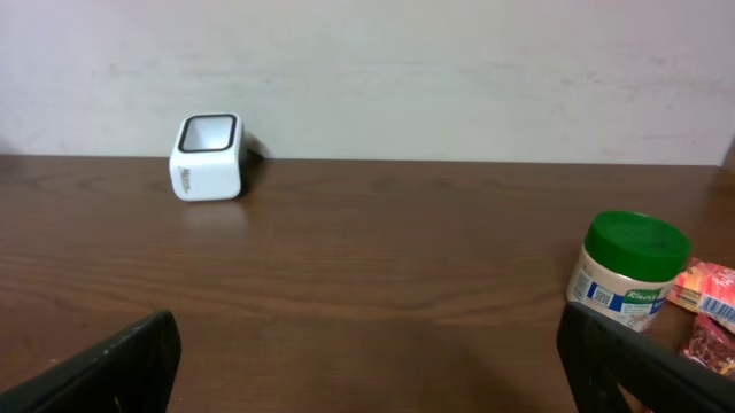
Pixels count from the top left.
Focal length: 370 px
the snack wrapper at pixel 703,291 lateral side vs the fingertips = right
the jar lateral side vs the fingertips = right
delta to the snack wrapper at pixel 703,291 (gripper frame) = right by 29 cm, down by 13 cm, forward by 19 cm
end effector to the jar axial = 16 cm
